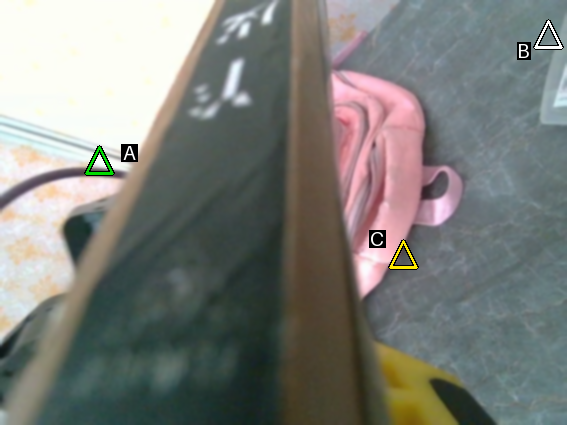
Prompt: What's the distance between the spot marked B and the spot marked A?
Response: 0.877 m

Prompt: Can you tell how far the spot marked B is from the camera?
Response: 0.282 m

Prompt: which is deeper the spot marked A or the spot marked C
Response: The spot marked A

